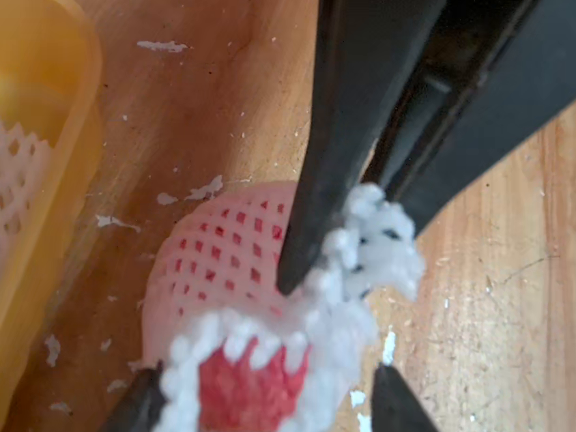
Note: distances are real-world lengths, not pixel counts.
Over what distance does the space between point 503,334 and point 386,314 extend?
53 mm

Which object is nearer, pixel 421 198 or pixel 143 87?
pixel 421 198

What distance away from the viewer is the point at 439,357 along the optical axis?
21.2 centimetres

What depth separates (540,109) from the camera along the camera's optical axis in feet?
0.289

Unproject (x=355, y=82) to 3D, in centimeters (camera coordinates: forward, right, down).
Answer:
(8.2, 1.2, -2.3)

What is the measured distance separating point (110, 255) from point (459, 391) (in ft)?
0.515

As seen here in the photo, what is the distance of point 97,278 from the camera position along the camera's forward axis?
20.0cm

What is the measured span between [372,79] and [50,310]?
0.170m

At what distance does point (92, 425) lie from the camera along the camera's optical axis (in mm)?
182

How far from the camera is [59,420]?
18.1cm

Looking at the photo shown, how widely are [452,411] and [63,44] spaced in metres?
0.219

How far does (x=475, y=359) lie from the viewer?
214 millimetres

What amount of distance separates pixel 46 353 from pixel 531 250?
224mm

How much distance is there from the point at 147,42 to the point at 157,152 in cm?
7.0

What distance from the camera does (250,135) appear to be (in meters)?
0.238

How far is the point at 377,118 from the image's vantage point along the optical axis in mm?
84

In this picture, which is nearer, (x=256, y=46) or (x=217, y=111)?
(x=217, y=111)

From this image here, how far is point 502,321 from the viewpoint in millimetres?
223

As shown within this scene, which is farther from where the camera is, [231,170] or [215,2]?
[215,2]

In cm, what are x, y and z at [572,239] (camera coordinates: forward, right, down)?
(24.5, 14.4, 0.9)

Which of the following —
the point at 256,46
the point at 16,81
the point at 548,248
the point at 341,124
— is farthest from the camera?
the point at 256,46

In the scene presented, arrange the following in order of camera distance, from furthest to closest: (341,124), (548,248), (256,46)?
(256,46), (548,248), (341,124)

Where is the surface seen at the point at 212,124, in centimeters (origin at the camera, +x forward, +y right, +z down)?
(23.7, -4.0, -4.6)
